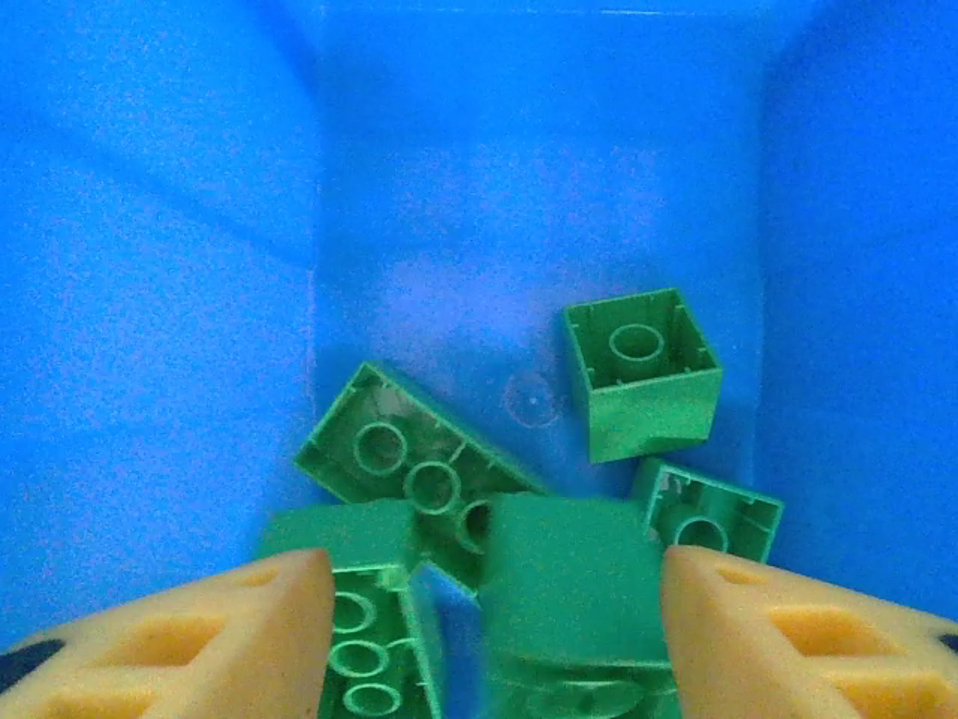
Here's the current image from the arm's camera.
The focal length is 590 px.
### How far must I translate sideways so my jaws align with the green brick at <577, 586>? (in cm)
1.6 cm to the right

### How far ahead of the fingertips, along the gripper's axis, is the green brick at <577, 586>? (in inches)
~0.5 in

